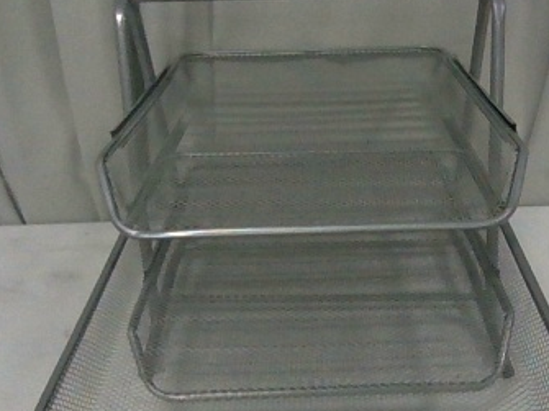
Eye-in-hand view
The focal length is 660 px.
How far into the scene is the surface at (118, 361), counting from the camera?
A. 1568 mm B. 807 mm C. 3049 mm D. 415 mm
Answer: D
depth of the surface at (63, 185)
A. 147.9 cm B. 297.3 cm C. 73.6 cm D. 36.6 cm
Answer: C
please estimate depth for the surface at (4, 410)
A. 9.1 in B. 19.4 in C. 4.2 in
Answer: B
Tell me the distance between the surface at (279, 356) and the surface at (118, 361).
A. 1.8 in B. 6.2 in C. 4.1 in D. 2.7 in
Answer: B
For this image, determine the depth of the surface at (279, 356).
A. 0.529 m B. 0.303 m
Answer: A
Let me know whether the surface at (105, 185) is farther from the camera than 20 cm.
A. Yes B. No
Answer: A
